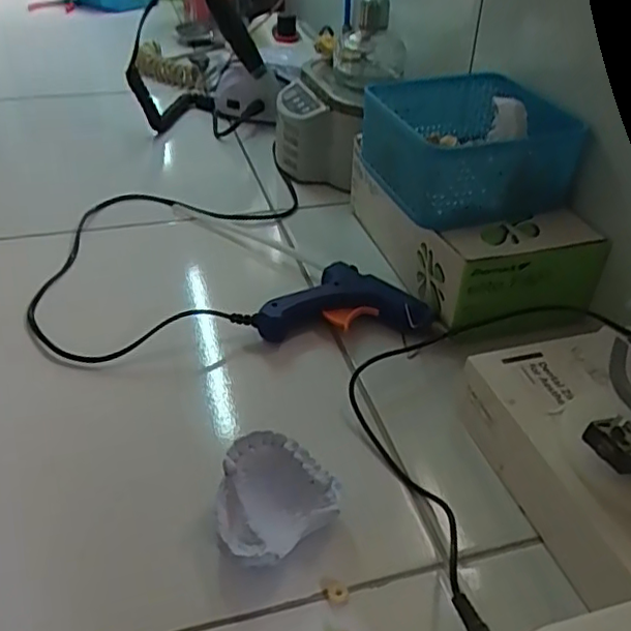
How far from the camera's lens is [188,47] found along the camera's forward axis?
1120 mm

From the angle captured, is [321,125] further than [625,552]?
Yes

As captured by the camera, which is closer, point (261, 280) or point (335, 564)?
point (335, 564)

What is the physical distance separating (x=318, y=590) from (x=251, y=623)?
36mm

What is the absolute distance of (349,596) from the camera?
12.25 inches

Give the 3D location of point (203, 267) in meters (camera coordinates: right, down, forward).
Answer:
(-0.122, -0.052, 0.688)

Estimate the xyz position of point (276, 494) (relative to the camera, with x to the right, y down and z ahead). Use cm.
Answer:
(-2.0, 9.3, 32.9)

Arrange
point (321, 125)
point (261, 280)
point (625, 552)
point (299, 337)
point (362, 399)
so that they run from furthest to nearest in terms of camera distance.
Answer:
point (261, 280)
point (321, 125)
point (299, 337)
point (362, 399)
point (625, 552)

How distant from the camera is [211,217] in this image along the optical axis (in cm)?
62.1

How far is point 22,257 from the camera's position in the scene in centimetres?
54.6

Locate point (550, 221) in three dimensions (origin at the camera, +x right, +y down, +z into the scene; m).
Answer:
(0.176, -0.070, 0.472)

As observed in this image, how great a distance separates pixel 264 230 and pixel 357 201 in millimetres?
100

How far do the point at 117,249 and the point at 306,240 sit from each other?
0.19 meters

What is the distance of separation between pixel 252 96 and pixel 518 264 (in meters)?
0.52

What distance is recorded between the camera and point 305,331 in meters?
0.48

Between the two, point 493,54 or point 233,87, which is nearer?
point 493,54

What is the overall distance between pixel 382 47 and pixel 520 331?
0.38m

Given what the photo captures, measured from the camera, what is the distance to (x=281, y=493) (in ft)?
1.08

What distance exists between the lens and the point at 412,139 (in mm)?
451

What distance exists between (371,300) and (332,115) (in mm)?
244

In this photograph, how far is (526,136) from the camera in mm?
442

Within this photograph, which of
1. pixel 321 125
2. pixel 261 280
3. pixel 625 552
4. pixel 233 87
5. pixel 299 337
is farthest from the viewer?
pixel 233 87

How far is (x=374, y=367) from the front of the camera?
42.5 cm
